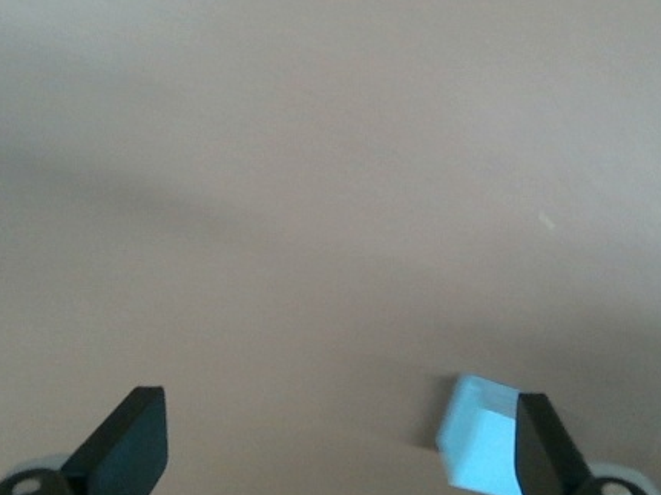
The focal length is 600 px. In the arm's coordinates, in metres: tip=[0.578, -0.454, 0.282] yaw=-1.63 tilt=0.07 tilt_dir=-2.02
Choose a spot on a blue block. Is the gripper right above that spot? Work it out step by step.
Blue block: at (482, 451)
Going straight down, the gripper lands at: (341, 243)
Gap right in the picture ≈ 0.093 m
Gap up in the picture ≈ -0.140 m
Picture right, in the arm's axes = (cos(yaw), sin(yaw)) = (cos(-1.63), sin(-1.63)) = (-0.059, -0.998)
Picture up, in the arm's axes = (-sin(yaw), cos(yaw)) = (0.998, -0.059)
Move = gap right * picture right + gap up * picture up = 0.093 * (-0.059, -0.998) + (-0.140) * (0.998, -0.059) = (-0.145, -0.085) m
New position = tip + move = (0.578, -0.454) + (-0.145, -0.085) = (0.433, -0.539) m
Length of the move = sqrt((-0.145)^2 + (-0.085)^2) = 0.168 m
Lined up (within 0.02 m)? 0.168 >= 0.02, so no
